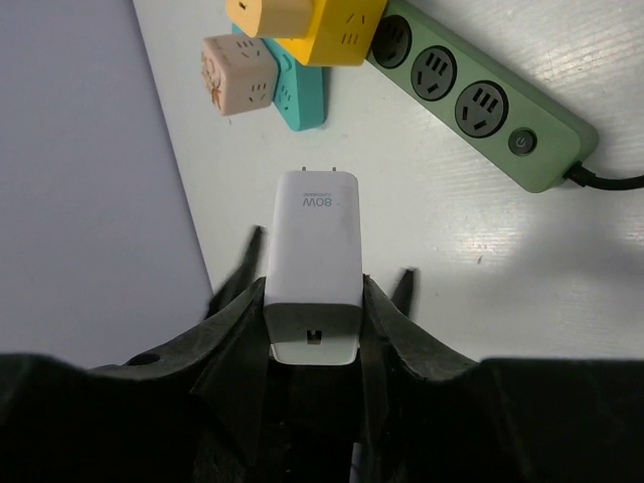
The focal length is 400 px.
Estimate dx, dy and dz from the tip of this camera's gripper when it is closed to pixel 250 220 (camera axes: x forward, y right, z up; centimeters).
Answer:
(43.1, -11.2, 4.6)

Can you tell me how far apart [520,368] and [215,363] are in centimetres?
5.8

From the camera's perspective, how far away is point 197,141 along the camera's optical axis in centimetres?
63.6

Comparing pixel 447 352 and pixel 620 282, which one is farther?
pixel 620 282

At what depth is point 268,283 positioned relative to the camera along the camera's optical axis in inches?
4.80

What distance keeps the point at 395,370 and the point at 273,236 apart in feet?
0.254

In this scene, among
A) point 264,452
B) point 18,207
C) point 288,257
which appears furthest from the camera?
point 18,207

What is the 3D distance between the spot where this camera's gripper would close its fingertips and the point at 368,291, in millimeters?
28

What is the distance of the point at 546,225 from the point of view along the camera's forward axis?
27.7 centimetres

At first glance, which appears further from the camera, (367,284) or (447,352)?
(367,284)

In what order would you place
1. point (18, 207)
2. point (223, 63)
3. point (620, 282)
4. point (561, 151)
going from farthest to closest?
point (18, 207) → point (223, 63) → point (620, 282) → point (561, 151)

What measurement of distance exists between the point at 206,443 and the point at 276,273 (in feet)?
0.196

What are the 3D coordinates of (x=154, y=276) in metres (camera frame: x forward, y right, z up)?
(0.695, -0.310, -0.065)

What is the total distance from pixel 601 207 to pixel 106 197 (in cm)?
67.9

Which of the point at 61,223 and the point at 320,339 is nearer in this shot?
the point at 320,339

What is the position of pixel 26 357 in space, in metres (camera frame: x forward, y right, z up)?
(0.035, -0.027, -0.010)

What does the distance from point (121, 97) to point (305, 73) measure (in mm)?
464

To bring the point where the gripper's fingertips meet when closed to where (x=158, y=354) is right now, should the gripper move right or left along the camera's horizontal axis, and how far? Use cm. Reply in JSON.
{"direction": "left", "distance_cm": 2.9}

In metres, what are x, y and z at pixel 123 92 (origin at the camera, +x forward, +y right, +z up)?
(0.680, -0.359, 0.256)

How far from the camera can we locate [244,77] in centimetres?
36.6

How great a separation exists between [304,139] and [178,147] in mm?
352

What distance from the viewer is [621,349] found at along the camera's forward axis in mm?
262

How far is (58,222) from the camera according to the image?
0.607 m

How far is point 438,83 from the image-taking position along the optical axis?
27.6cm

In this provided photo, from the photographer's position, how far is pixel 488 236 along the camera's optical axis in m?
0.312

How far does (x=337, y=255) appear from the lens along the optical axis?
0.421 ft

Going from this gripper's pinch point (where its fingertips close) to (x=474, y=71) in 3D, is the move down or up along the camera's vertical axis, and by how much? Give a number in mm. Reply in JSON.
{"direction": "up", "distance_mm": 128}
